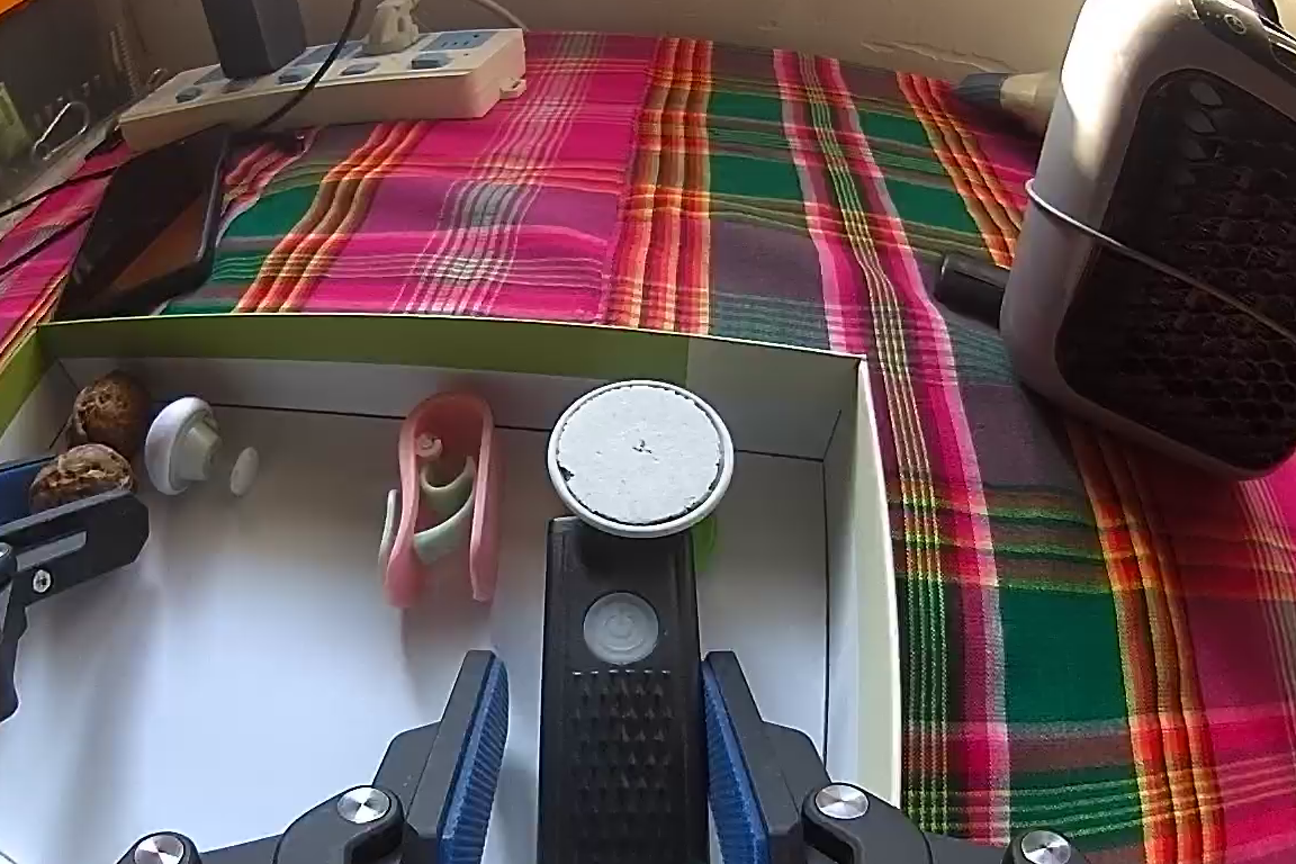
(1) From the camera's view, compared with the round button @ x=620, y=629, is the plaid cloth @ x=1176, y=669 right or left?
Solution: right
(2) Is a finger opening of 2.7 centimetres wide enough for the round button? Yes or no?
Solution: yes
